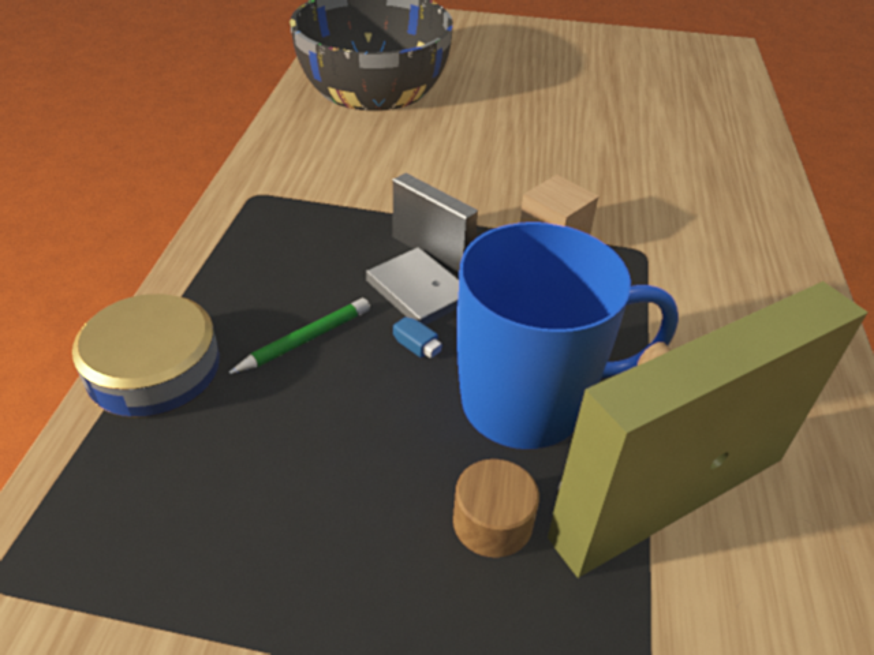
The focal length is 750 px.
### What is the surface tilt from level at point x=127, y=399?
90°.

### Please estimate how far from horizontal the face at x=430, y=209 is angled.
89°.

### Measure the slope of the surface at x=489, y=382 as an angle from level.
86°.

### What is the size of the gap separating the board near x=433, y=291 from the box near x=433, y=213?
0.4 centimeters.

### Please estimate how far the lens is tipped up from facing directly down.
46°.

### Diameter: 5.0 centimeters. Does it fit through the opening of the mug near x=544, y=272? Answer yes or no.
Yes.

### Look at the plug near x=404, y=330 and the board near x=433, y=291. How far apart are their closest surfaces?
0.4 centimeters.

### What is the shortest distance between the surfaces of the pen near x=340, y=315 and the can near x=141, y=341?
0.8 centimeters.

